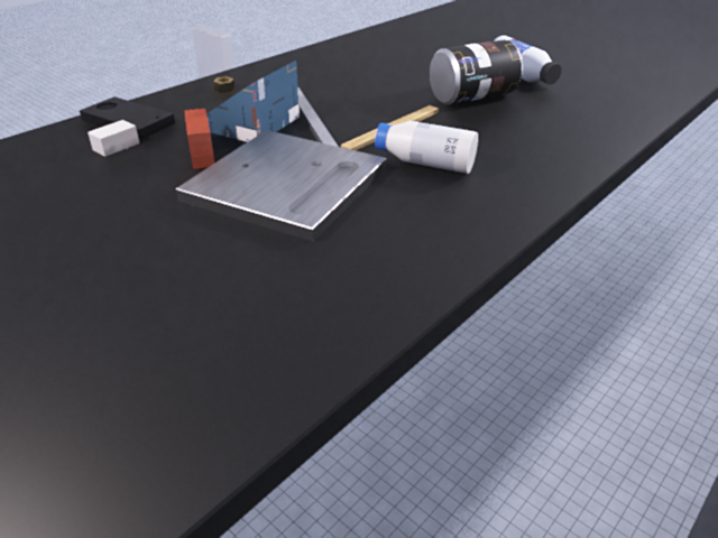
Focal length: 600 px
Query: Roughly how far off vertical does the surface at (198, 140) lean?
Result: about 0°
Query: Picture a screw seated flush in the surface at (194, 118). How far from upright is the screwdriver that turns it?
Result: about 0°
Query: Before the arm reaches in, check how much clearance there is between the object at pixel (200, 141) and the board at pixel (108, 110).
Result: about 61 millimeters
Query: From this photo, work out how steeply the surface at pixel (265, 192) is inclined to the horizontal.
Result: about 0°
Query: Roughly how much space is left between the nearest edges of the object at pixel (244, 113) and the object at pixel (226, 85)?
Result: about 40 millimeters
